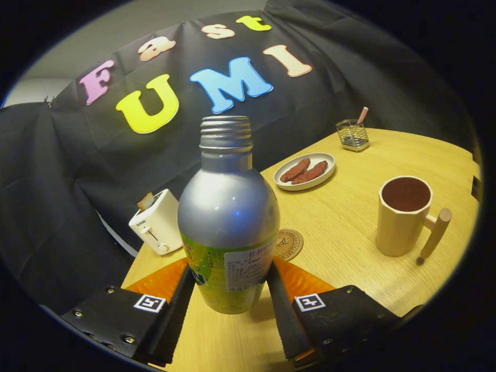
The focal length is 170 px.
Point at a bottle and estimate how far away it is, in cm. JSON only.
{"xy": [228, 215], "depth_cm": 7.9}
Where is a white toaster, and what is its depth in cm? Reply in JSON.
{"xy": [156, 222], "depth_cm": 40.6}
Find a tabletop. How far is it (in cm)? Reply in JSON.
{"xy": [347, 226], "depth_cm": 25.2}
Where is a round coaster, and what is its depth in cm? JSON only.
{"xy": [289, 244], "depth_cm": 28.8}
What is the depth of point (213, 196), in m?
0.082
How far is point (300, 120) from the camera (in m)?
0.751
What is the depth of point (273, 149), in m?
0.771
